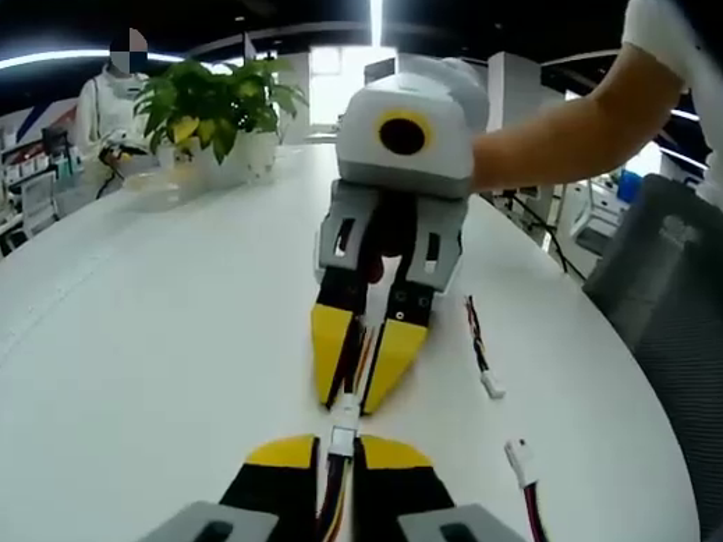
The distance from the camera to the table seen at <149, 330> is 17 cm.
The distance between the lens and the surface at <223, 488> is 9 cm.
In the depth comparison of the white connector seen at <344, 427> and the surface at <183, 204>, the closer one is the white connector seen at <344, 427>.
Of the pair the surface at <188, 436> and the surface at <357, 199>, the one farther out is the surface at <357, 199>.
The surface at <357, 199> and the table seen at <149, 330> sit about 17 cm from each other.
